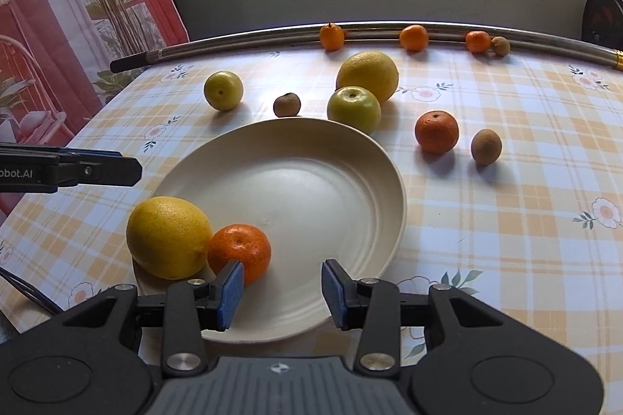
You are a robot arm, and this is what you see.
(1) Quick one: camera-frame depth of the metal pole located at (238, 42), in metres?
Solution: I'd estimate 0.503 m.
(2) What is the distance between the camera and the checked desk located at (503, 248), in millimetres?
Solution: Maybe 174 mm.
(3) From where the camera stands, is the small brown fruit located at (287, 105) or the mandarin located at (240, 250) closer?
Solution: It's the mandarin.
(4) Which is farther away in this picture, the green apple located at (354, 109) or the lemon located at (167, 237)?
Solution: The green apple is the farther one.
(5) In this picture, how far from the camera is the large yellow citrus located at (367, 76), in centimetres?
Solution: 27.8 cm.
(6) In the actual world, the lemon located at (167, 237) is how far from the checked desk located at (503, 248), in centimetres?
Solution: Roughly 21.0 cm.
